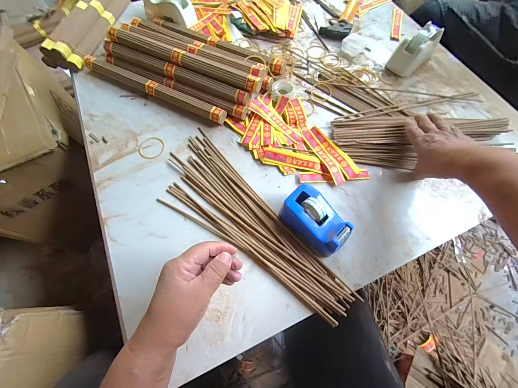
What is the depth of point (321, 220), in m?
0.312
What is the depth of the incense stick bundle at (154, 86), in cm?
44.5
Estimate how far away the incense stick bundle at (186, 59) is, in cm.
43.6
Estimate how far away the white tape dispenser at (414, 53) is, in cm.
49.4
